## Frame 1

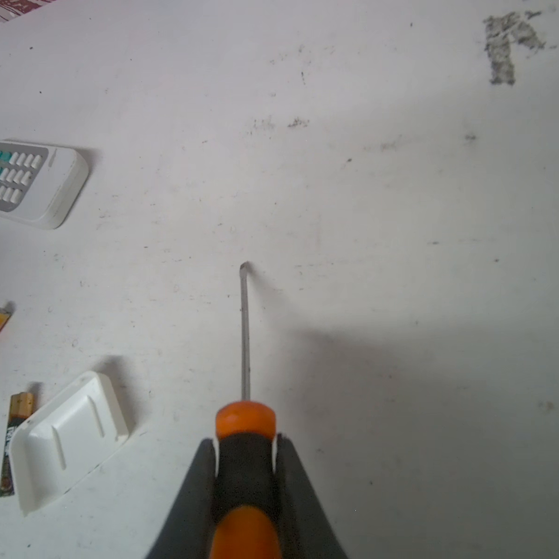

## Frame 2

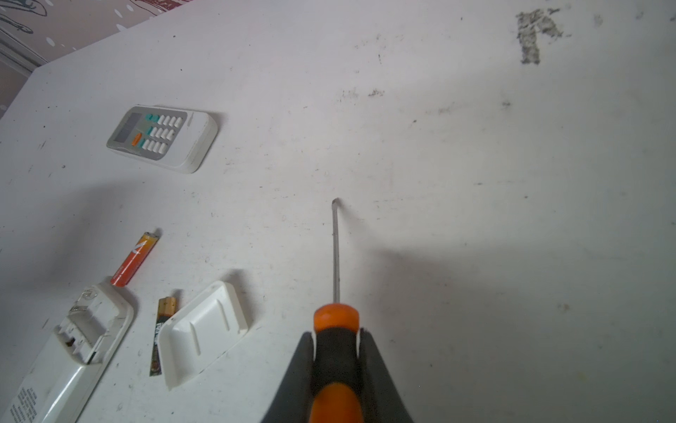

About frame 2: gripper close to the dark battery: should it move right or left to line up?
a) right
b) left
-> b) left
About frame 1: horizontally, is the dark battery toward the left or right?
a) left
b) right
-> a) left
